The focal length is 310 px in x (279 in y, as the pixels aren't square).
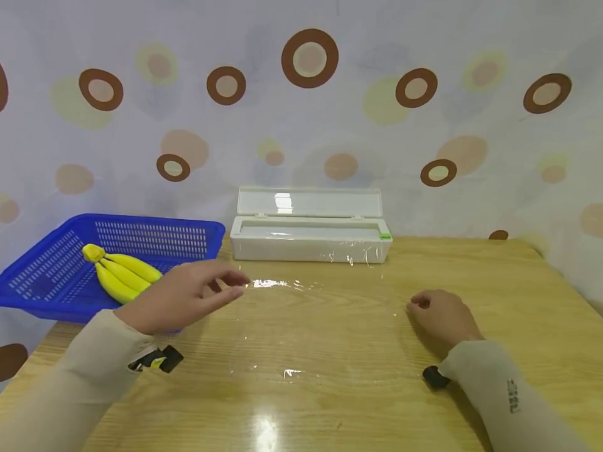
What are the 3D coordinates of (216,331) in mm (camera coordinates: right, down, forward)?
(-150, 206, 539)

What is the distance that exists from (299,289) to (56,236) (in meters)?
0.508

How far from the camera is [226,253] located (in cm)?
69.6

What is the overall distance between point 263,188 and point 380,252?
0.306m

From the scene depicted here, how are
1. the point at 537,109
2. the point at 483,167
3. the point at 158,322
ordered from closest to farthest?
the point at 158,322, the point at 537,109, the point at 483,167

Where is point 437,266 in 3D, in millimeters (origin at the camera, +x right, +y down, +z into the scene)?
(296, 99, 702)

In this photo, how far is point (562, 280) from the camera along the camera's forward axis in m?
0.678

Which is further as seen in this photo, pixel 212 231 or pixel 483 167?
pixel 483 167

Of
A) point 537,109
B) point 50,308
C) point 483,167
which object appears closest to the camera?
point 50,308

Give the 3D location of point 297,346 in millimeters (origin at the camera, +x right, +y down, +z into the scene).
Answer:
(-7, 224, 523)

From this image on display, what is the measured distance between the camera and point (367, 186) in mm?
734

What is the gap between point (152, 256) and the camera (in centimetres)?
64.1

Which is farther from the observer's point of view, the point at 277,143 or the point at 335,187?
the point at 335,187

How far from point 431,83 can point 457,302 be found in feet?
1.442

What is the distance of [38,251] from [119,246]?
0.140 meters

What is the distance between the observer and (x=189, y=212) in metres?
0.735

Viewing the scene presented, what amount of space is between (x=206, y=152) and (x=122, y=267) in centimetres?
31.5

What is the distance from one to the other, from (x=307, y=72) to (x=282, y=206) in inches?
61.60

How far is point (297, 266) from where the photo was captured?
69.1cm

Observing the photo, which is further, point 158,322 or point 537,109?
point 537,109

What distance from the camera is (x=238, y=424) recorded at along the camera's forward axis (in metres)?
0.412

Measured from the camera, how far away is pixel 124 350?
297mm

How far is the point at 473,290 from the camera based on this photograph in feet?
2.124
